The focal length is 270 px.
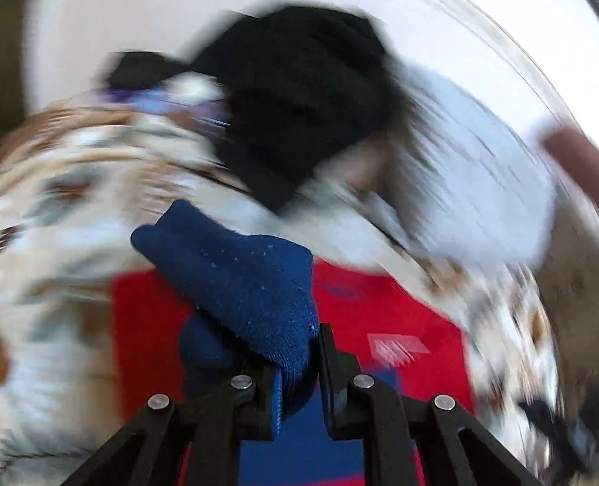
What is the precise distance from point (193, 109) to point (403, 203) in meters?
0.41

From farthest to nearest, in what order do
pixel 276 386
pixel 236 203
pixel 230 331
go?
pixel 236 203, pixel 230 331, pixel 276 386

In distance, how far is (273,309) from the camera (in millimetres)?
102

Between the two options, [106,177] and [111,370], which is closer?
[111,370]

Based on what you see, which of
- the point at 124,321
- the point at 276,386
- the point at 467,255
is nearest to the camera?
the point at 276,386

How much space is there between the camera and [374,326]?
315mm

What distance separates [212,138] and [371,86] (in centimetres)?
31.2

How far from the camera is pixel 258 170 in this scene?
0.40 meters

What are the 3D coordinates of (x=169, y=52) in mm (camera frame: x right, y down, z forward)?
(-359, -544, 538)

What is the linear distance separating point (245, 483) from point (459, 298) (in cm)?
44.6

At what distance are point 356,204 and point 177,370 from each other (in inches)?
15.64

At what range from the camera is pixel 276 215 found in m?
0.39

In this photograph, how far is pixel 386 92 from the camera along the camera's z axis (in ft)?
1.44

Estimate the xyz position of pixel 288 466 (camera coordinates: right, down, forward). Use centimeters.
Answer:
(-0.9, 20.3, 18.0)

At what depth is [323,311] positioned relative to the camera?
30.3 cm

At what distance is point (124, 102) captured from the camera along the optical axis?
0.41 meters

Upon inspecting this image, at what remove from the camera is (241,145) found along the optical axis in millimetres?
393

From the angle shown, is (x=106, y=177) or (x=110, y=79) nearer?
(x=106, y=177)

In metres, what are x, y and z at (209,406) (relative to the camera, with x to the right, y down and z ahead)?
(-0.026, 0.046, 0.062)

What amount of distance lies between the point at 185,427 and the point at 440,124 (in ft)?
1.62

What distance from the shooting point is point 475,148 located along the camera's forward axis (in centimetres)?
40.2

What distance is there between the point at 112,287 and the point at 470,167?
22.63 inches

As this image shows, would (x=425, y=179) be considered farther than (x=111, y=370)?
Yes
